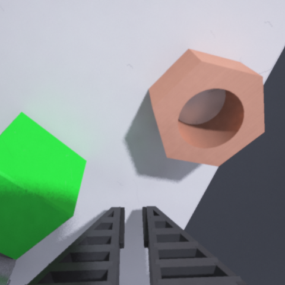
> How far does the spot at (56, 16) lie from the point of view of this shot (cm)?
Approximately 9 centimetres.
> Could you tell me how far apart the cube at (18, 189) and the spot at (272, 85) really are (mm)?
Roughly 981 millimetres in a straight line.
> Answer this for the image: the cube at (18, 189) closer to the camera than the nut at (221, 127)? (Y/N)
Y
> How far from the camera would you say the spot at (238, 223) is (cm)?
Its depth is about 128 centimetres.
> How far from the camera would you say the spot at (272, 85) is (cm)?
Around 89 centimetres.
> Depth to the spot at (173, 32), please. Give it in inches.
Depth: 4 inches.
